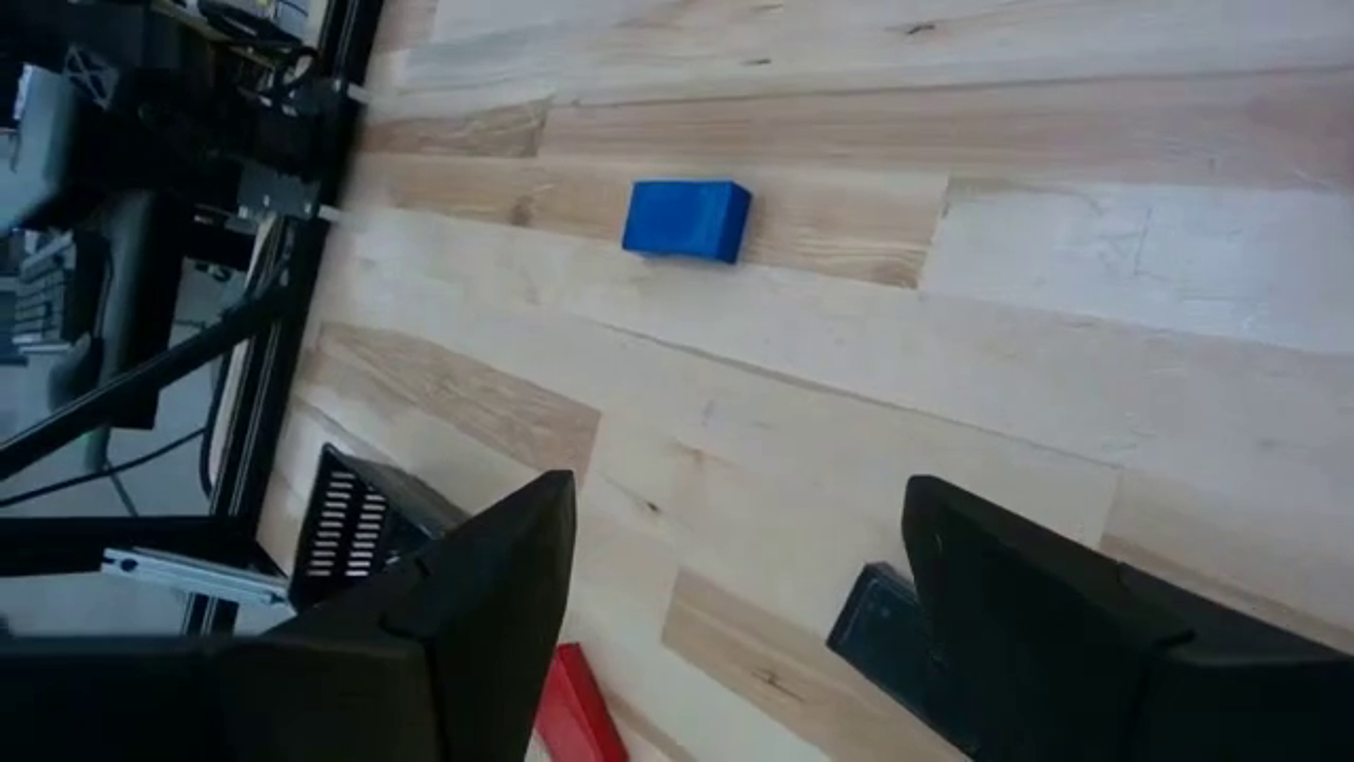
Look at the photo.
Would the blue block seen at (688,212) go between two walls 2.1 inches apart? Answer yes or no. Answer: yes
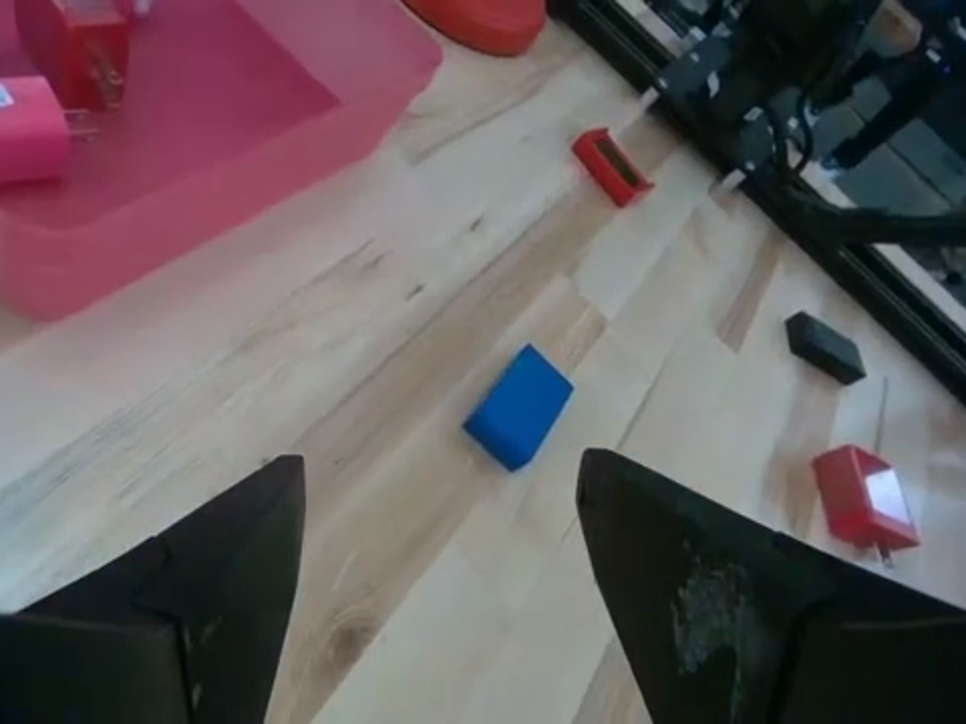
Would the red block seen at (866,509) go between two walls 4 inches apart? Answer yes or no. Answer: yes
